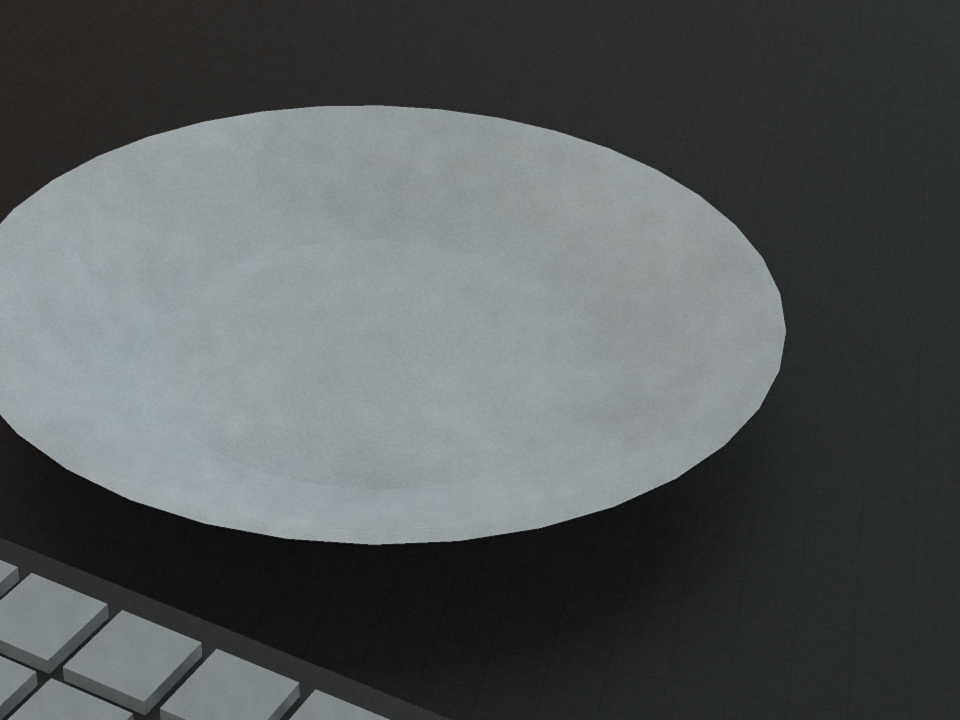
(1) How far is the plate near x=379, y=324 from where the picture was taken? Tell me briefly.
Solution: Close to 16.4 inches.
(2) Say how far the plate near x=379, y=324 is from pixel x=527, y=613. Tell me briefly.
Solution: approx 3.8 inches
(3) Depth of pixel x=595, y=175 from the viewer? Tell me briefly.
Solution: Roughly 17.7 inches from the viewpoint.
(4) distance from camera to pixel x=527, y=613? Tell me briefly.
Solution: 13.5 inches from the camera.
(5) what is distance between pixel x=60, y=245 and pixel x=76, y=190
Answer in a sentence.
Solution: The distance is about 0.8 inches.
